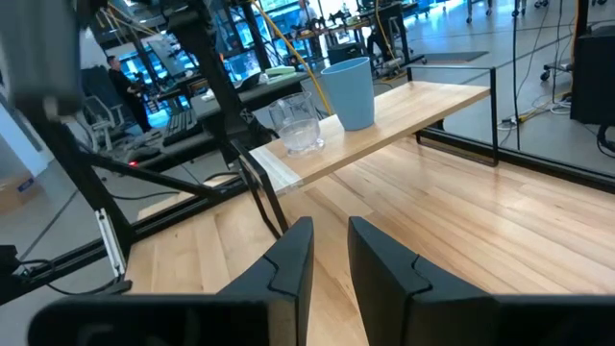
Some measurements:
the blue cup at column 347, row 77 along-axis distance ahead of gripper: 40.1 cm.
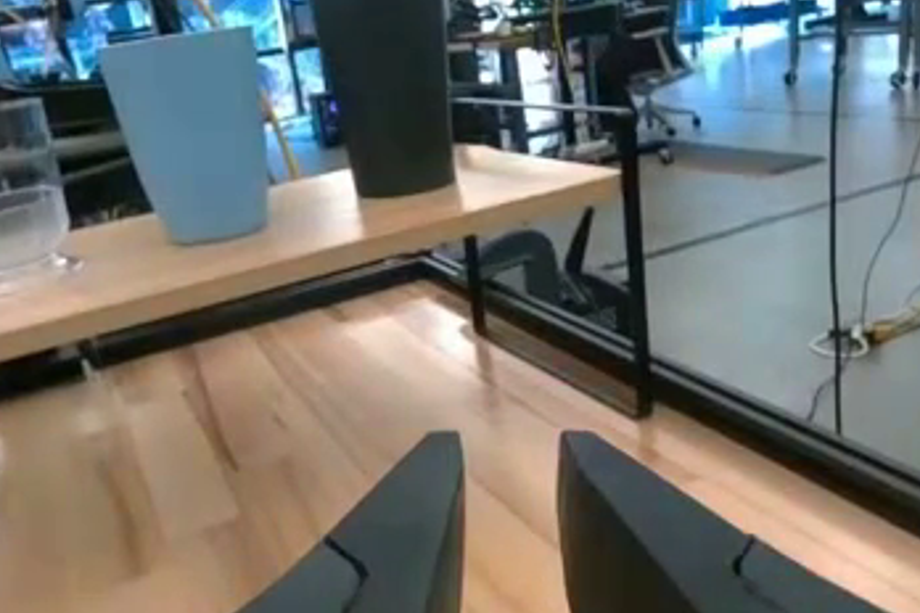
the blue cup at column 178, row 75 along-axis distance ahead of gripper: 32.9 cm.
